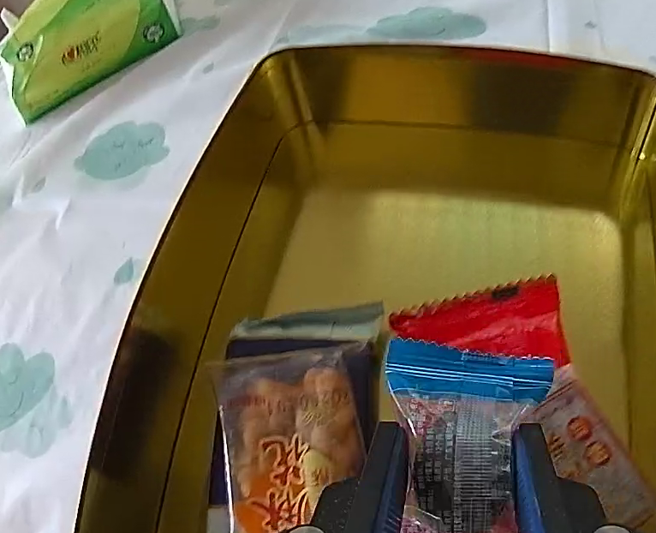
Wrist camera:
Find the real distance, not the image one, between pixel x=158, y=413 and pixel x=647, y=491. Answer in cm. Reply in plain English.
A straight line from pixel x=158, y=413 to pixel x=647, y=491 would be 15.9 cm long.

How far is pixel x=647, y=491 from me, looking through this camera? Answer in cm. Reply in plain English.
Along the camera's viewing axis, pixel x=647, y=491 is 11.0 cm out.

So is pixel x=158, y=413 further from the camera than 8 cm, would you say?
yep

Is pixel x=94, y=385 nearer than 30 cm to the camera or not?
yep

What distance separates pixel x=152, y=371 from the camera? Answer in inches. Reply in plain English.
From where the picture was taken, pixel x=152, y=371 is about 6.9 in away.

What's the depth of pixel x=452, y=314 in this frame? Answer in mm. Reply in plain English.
Pixel x=452, y=314 sits 181 mm from the camera.

